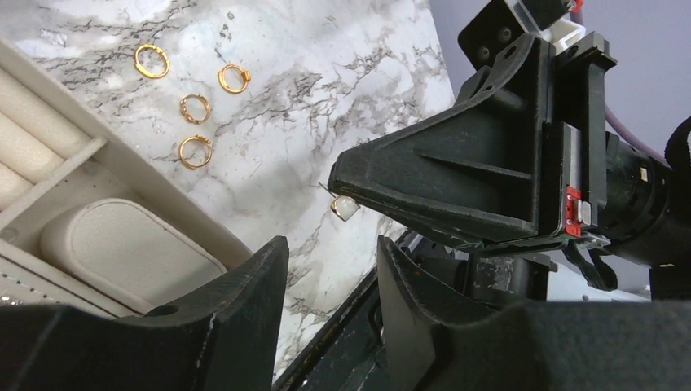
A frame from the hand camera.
Query: Tell which is farther away: the point at (248, 143) or the marble at (326, 73).
A) the marble at (326, 73)
B) the point at (248, 143)
Result: A)
Query: How far away does the point at (543, 19) sit from the point where this was shot?
A) 4.2 cm
B) 9.0 cm
C) 41.8 cm
D) 19.4 cm
Result: D)
Query: Determine the distance from the point at (420, 19) to the marble at (326, 73).
A) 5.4 cm
B) 2.5 cm
C) 24.1 cm
D) 11.4 cm
Result: C)
Query: What distance separates the point at (248, 143) from the point at (543, 19)?
A) 36.1 cm
B) 21.4 cm
C) 12.7 cm
D) 60.9 cm
Result: B)
Query: i need the depth for the point at (420, 19)
A) 346.8 cm
B) 182.8 cm
C) 50.8 cm
D) 96.4 cm
Result: C)
Query: Report the depth value at the point at (476, 241).
A) 33.5 cm
B) 15.8 cm
C) 151.1 cm
D) 71.1 cm
Result: B)
